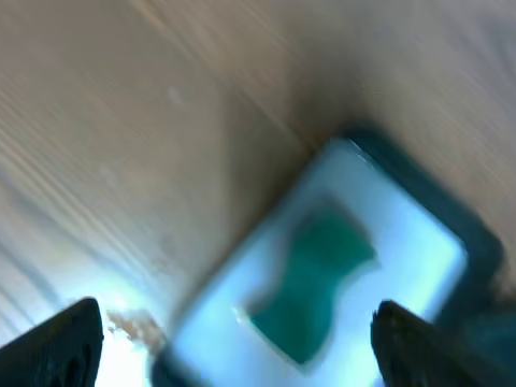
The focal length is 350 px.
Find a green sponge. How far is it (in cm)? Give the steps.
Location: (329, 251)
Edges: (275, 344), (348, 223)
Span in the image = sqrt((348 - 275)^2 + (344 - 223)^2) = 141 px
Actual span: about 11.5 cm
Depth = focal length * actual span / span in the image = 350 * 11.5 / 141 = 28.5 cm
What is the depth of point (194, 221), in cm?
30.5
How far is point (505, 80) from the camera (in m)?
0.367
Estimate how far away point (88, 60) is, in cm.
31.2
